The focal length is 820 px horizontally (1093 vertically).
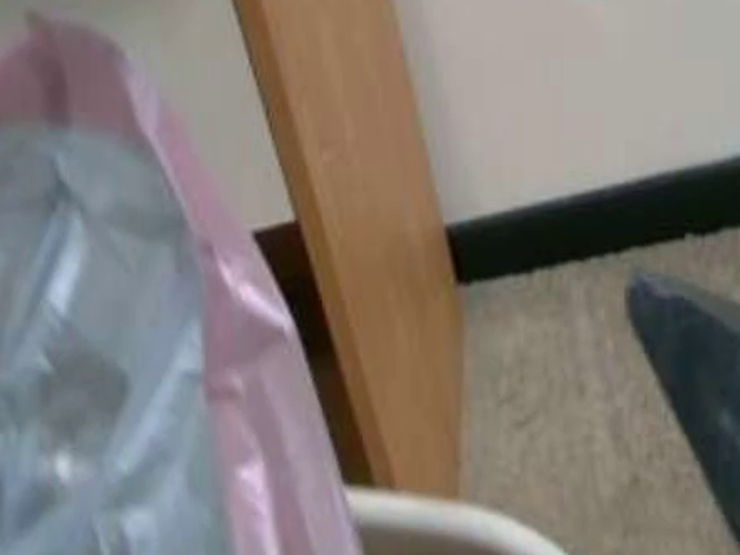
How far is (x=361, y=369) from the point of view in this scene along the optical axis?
463 millimetres

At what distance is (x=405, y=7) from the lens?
73.5cm

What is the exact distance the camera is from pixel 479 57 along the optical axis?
29.60 inches

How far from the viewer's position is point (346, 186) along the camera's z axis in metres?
0.478

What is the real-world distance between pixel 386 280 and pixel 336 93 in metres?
0.104

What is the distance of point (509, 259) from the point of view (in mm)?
832

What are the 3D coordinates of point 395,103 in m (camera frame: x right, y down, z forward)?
(0.018, -0.101, 0.646)

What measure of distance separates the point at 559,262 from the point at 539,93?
0.135m

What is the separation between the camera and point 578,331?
2.513 ft

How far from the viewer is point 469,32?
74.3cm

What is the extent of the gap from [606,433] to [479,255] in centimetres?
20.0

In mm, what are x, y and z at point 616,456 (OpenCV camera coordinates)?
(185, 102, 666)

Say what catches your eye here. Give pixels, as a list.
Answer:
- bag (109, 502)

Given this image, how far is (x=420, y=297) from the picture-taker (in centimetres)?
63.9
